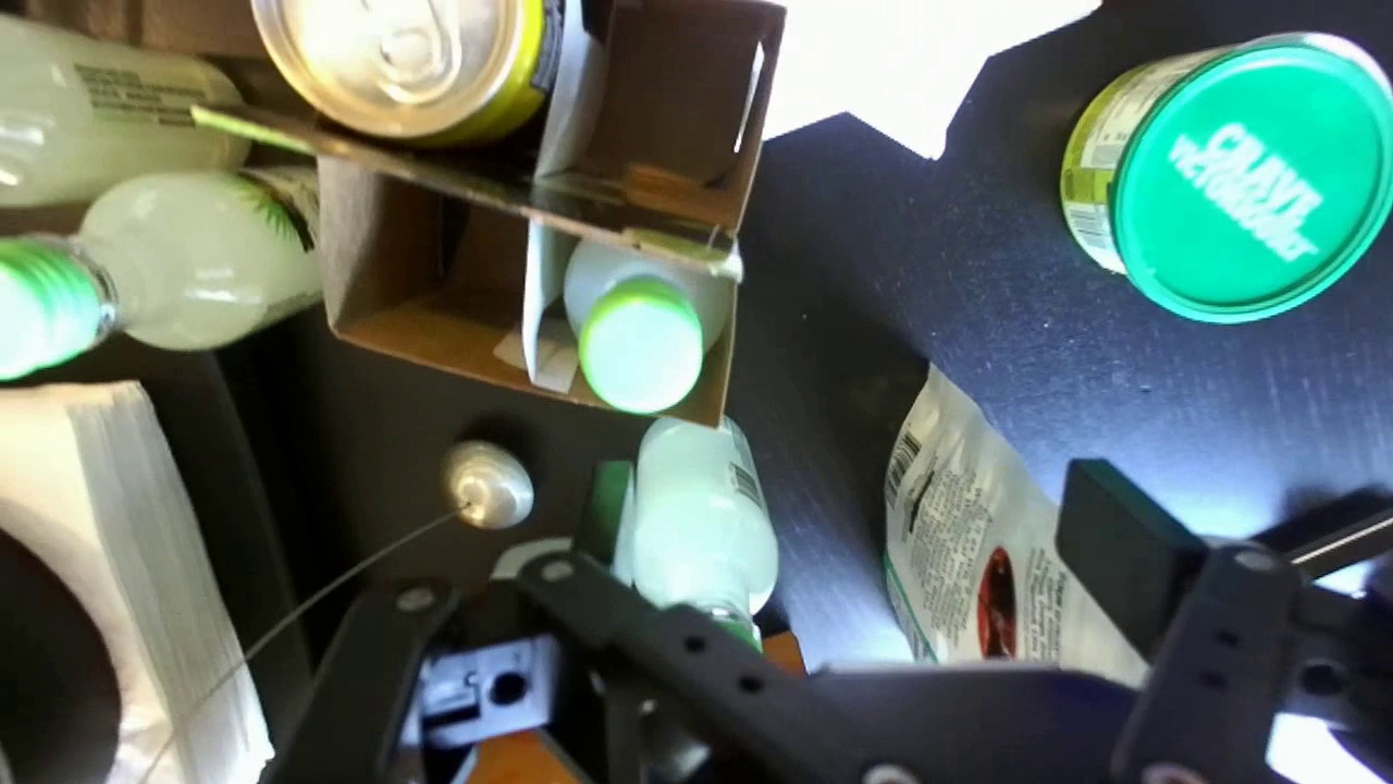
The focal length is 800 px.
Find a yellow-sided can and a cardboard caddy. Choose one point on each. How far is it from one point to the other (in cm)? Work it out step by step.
Yellow-sided can: pixel (397, 65), depth ~ 16.7 cm
Cardboard caddy: pixel (366, 256), depth ~ 23.2 cm
Difference in the image plane ~ 4.4 cm
Depth difference = 23.2 - 16.7 = 6.5 cm
Total distance = sqrt(difference in the image plane**2 + depth difference**2) = sqrt(4.4**2 + 6.5**2) = 7.8 cm
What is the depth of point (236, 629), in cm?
32.7
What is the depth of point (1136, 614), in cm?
13.4
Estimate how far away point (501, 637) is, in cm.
11.1
